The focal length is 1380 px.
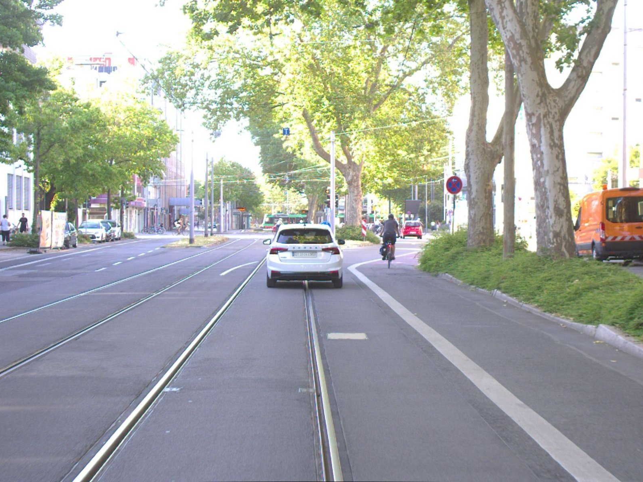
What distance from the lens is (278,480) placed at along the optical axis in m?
7.95

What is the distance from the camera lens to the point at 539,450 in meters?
9.20

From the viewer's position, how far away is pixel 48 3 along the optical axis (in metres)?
52.4

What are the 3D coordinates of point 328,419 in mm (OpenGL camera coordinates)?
(56, -1363, -10575)

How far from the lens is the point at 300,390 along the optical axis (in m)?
12.1

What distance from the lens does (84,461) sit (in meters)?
8.47

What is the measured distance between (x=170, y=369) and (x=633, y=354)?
5.60 metres

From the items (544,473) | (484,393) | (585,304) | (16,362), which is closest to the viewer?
(544,473)

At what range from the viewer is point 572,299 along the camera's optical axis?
850 inches

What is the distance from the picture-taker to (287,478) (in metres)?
7.98

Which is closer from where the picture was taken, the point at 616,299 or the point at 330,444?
the point at 330,444

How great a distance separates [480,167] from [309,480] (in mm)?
30332

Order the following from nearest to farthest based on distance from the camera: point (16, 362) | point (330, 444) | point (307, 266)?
1. point (330, 444)
2. point (16, 362)
3. point (307, 266)

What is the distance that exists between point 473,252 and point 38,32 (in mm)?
22506

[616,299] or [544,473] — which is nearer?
[544,473]

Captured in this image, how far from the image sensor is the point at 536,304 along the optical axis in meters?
23.9

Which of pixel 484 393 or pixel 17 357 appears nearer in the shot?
pixel 484 393

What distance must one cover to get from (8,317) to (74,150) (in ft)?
184

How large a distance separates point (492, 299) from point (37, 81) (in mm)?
30076

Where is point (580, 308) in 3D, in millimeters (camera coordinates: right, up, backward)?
(3956, -1029, -21103)

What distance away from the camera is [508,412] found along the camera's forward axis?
431 inches

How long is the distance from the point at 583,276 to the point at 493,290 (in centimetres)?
661

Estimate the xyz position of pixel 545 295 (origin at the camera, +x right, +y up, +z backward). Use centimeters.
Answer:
(394, -94, -2427)
